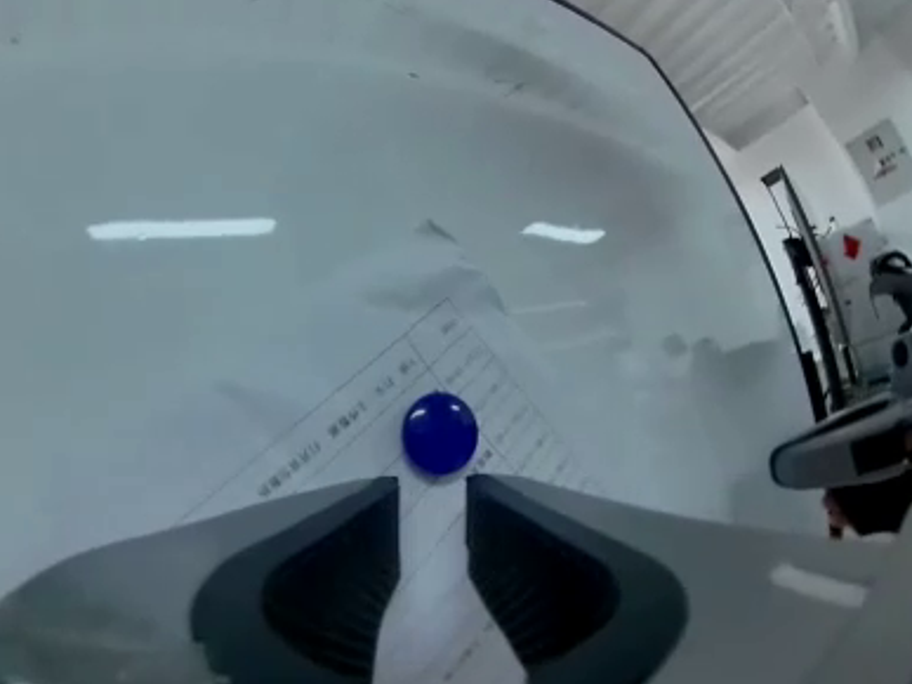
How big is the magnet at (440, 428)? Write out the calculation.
Actual size ≈ 3.2 cm
Edges: (440, 392), (440, 479)
Size in the image = 479 - 392 = 87 px
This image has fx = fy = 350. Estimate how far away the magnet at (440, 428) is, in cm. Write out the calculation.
Distance = focal length * actual size / size in the image = 350 * 3.2 / 87 = 12.9 cm
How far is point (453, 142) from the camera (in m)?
0.181
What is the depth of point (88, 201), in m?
0.101
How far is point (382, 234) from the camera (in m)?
0.145
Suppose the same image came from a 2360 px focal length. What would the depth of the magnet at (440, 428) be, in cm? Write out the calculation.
Distance = focal length * actual size / size in the image = 2360 * 3.2 / 87 = 86.8 cm
